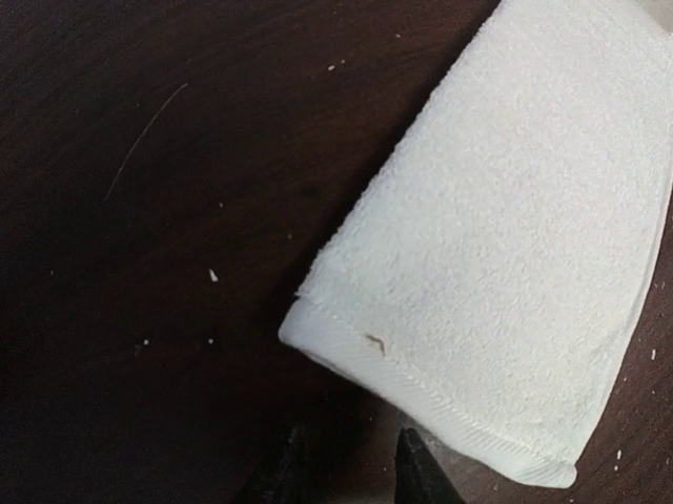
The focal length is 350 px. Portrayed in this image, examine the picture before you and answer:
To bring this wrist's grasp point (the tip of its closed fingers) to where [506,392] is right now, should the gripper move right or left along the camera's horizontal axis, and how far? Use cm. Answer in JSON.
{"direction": "right", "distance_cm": 5.6}

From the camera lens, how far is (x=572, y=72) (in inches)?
5.20

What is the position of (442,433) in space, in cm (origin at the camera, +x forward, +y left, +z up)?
(10.6, -3.2, -5.7)

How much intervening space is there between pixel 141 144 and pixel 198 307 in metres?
0.066

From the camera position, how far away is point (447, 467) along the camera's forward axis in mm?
110

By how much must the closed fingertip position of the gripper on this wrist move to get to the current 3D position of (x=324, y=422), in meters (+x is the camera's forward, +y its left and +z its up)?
(0.016, 0.008, 0.000)

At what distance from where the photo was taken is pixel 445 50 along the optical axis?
128 millimetres

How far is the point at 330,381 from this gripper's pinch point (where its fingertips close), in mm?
23

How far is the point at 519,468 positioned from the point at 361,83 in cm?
15.7

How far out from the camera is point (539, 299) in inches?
4.62

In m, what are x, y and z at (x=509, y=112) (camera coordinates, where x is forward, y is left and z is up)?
(0.125, -0.067, 0.061)

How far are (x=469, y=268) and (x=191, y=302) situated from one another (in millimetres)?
95

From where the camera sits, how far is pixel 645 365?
0.394ft

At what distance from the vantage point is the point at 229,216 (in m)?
0.114

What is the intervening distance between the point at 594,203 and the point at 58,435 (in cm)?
24.3

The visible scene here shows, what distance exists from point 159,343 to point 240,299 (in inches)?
1.32

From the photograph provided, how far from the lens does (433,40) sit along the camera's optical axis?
0.128 metres

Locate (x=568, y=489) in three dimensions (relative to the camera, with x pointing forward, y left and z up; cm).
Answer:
(11.1, -9.7, -9.9)

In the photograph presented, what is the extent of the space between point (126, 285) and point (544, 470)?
0.559 feet

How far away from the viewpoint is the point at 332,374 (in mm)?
111

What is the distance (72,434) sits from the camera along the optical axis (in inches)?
3.92

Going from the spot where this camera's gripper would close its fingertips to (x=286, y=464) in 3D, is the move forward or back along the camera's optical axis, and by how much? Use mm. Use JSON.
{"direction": "back", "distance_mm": 18}
